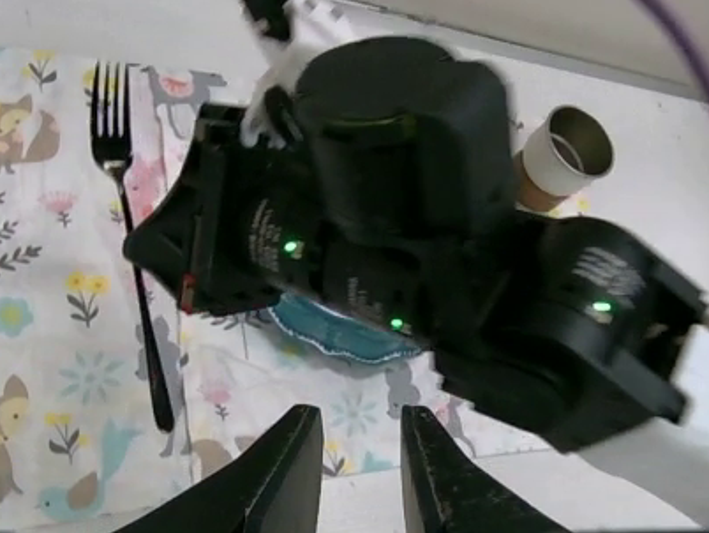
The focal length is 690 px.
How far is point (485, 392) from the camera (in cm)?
25.7
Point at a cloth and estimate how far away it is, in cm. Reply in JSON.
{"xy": [74, 450], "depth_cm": 44.9}
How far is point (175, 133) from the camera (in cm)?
54.9
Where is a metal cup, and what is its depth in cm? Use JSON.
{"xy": [568, 154], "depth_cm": 66.6}
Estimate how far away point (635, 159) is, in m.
0.788
